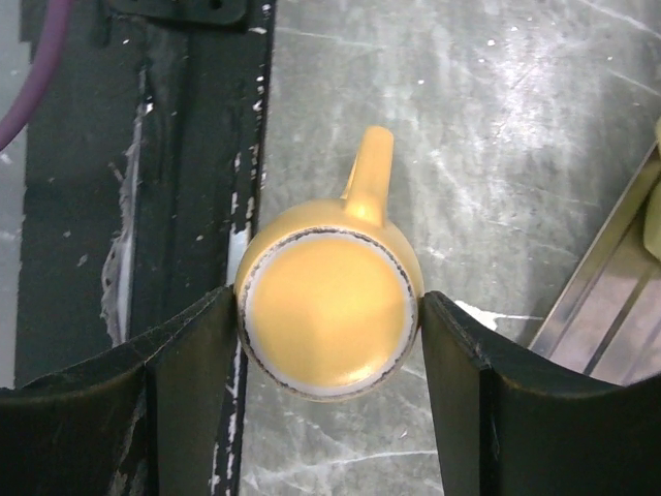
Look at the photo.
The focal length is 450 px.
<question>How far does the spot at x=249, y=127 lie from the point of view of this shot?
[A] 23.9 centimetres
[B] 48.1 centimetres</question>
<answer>[A] 23.9 centimetres</answer>
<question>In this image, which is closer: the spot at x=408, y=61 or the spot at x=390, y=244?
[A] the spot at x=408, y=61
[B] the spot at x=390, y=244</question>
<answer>[B] the spot at x=390, y=244</answer>
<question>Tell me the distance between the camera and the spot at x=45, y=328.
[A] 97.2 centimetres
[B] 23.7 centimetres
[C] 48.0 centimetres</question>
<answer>[B] 23.7 centimetres</answer>
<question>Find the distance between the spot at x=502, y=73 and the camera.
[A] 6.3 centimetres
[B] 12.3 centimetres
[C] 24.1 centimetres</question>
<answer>[C] 24.1 centimetres</answer>
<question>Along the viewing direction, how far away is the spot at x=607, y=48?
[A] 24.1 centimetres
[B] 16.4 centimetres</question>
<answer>[A] 24.1 centimetres</answer>
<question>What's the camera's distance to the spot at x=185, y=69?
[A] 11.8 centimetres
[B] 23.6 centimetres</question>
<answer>[B] 23.6 centimetres</answer>
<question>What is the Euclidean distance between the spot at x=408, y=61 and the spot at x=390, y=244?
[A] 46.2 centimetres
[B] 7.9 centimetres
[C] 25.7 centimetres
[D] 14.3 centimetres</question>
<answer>[D] 14.3 centimetres</answer>
